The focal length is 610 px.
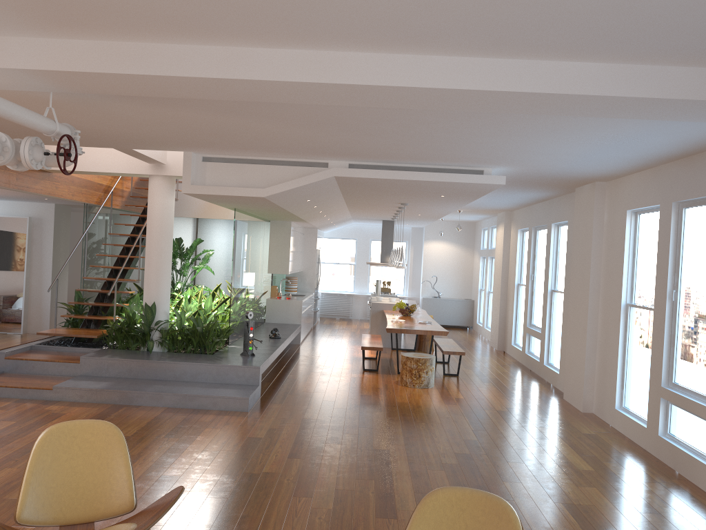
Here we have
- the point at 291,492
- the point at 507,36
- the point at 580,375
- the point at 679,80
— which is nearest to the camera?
the point at 507,36

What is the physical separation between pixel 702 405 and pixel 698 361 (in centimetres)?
41

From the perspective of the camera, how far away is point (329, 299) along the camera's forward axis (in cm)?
1643

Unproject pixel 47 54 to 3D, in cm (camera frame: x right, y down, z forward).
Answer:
(-167, -115, 335)

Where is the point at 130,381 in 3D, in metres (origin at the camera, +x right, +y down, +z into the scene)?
(-2.50, 1.31, 6.87)

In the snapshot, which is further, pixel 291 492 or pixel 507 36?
pixel 291 492

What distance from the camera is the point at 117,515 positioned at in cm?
311

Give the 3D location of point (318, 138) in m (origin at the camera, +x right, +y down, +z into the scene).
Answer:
(-0.30, -1.11, 5.35)

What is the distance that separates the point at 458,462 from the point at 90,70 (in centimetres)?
402

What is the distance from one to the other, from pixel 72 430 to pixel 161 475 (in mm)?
1458

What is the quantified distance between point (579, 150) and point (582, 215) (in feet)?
7.96

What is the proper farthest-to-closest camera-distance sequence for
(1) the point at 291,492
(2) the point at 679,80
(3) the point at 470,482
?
1. (3) the point at 470,482
2. (1) the point at 291,492
3. (2) the point at 679,80

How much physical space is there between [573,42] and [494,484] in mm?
3260

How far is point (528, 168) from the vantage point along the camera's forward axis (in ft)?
21.0

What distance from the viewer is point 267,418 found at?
6217 mm

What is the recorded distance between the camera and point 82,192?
348 inches

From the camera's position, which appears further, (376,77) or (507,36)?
(376,77)

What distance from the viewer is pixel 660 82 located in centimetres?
327

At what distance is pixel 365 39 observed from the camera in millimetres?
3108

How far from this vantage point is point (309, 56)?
331cm

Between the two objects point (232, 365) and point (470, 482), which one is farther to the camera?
point (232, 365)

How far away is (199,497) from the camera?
13.6ft

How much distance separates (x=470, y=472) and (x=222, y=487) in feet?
6.47
